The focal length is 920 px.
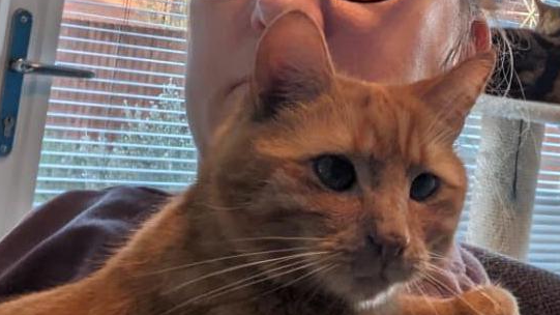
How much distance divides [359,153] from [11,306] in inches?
15.7

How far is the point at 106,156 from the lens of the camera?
2741 millimetres

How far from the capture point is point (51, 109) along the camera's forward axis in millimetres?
2634

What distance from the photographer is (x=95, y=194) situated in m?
1.67

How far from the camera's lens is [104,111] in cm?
273

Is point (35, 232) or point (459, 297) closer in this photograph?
point (459, 297)

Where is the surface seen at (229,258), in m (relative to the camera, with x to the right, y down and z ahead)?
(-0.05, 0.10, 0.88)

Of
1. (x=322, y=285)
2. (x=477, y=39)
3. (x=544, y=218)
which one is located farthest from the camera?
(x=544, y=218)

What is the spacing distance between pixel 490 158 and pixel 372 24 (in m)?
1.81

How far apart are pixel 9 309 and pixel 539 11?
96.7 inches

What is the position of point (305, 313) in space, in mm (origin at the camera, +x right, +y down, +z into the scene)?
(24, 147, 868)

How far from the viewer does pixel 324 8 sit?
1175mm

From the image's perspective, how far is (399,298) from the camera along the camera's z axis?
97 cm

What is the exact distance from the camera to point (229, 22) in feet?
4.21

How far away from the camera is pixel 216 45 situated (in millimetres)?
1318

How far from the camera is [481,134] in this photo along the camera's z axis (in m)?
2.98

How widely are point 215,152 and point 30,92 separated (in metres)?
1.71

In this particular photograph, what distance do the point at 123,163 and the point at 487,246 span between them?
115 centimetres

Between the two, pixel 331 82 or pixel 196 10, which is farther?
pixel 196 10

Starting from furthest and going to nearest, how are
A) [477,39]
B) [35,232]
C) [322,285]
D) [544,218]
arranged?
[544,218]
[35,232]
[477,39]
[322,285]

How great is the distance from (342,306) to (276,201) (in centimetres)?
12

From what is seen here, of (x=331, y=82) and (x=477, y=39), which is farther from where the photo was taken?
(x=477, y=39)

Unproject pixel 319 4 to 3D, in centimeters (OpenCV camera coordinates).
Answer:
(5, -19, 117)
